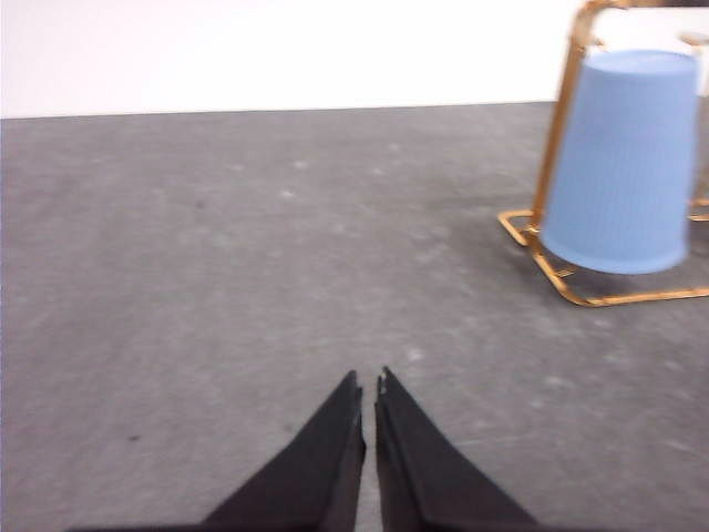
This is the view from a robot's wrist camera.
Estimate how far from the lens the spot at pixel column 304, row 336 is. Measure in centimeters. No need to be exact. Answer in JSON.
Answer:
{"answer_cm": 31}
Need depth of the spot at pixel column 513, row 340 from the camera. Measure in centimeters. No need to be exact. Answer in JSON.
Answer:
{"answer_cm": 31}
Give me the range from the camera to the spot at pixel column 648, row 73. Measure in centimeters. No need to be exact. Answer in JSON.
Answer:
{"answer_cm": 26}
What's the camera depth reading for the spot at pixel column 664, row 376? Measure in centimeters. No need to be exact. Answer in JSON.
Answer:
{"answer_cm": 29}
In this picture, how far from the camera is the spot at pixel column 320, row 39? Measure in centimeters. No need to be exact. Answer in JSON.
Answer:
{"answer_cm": 66}
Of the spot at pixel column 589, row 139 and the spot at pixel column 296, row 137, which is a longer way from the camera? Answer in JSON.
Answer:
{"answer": "spot at pixel column 296, row 137"}
